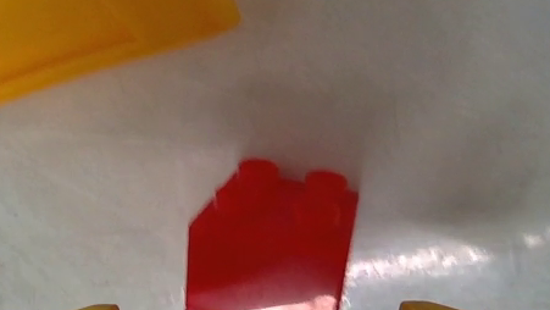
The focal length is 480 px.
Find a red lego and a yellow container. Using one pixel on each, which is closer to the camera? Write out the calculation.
Red lego: pixel (268, 282), depth ≈ 9.2 cm
Yellow container: pixel (110, 1), depth ≈ 7.1 cm
Compare the depths: 7.1 < 9.2
Answer: yellow container
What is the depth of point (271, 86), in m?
0.11
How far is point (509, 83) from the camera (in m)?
0.10
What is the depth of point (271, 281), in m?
0.09
